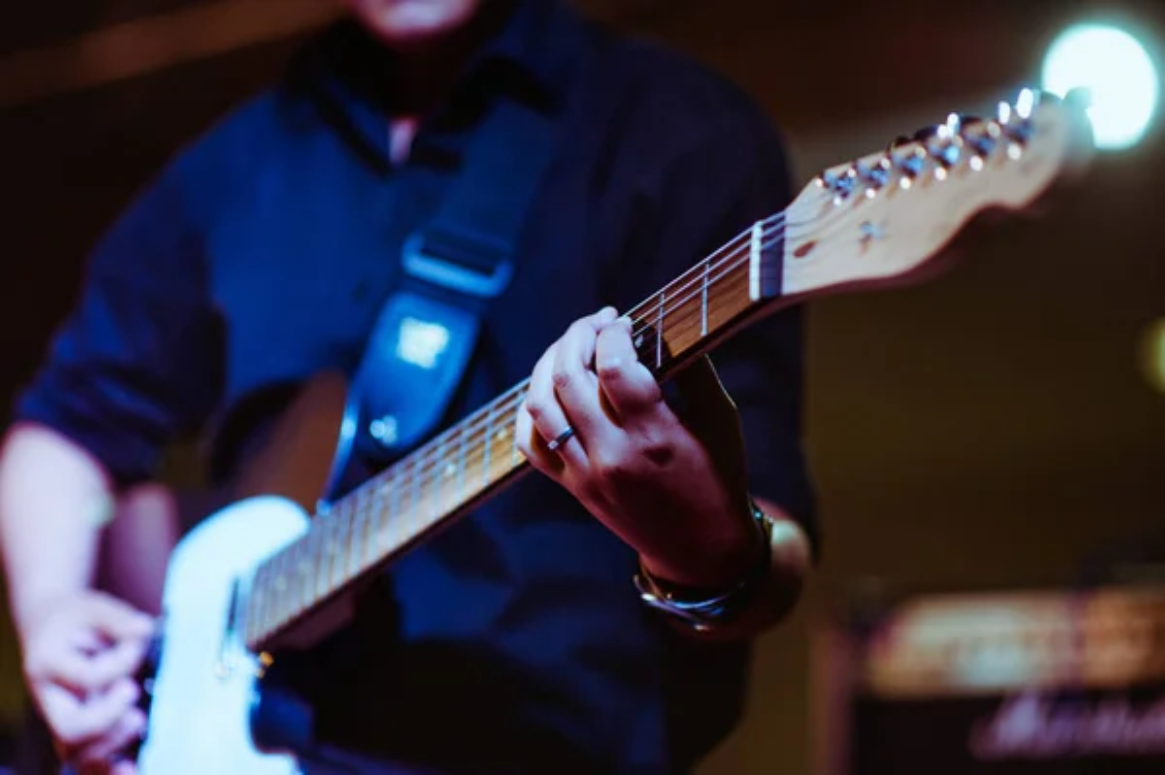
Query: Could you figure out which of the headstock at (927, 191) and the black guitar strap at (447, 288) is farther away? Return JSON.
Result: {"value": "black guitar strap"}
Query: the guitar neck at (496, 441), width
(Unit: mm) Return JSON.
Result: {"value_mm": 44}
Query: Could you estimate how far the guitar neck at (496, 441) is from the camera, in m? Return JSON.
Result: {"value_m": 1.32}
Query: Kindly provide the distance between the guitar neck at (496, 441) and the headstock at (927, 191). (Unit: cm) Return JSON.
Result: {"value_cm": 32}
